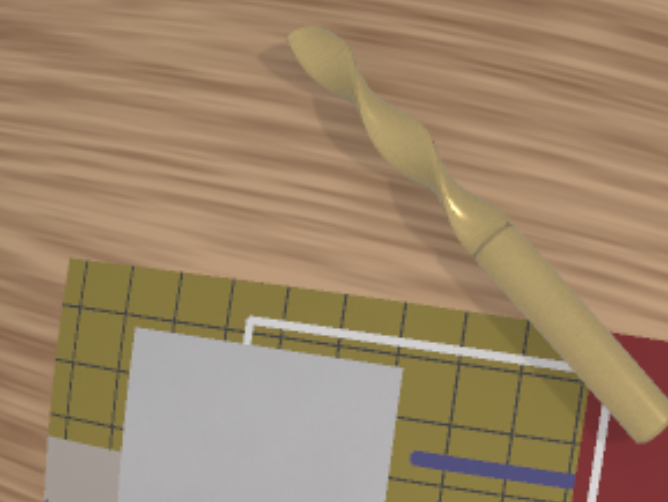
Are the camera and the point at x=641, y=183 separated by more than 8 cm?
Yes.
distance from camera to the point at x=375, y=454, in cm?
17.6 cm.
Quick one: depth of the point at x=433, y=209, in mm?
182 mm.
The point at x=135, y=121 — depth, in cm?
20.4 cm.
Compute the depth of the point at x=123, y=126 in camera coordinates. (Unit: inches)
8.1 in.
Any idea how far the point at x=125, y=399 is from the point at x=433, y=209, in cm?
9.1 cm.
